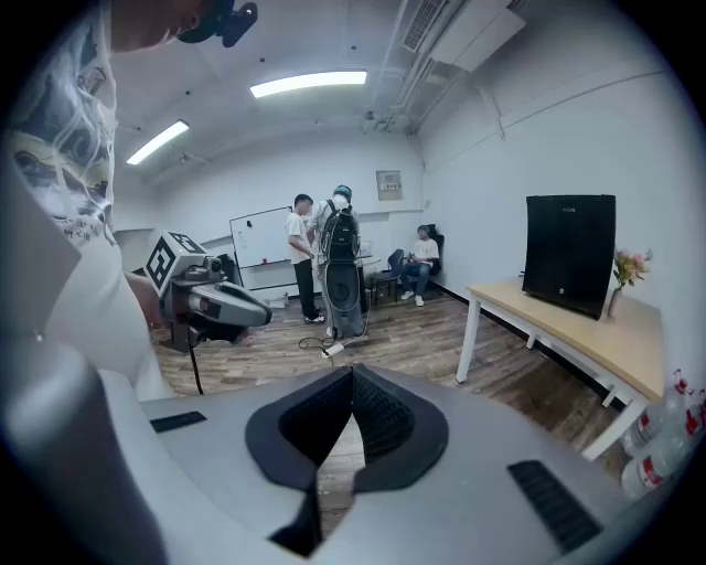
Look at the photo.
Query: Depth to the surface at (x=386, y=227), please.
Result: approx. 299.7 cm
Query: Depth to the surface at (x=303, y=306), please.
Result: approx. 224.1 cm
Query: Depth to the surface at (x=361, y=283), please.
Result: approx. 237.2 cm
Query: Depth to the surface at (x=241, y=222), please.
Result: approx. 254.0 cm
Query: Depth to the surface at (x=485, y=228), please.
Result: approx. 166.6 cm
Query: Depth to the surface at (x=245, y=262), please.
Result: approx. 273.6 cm
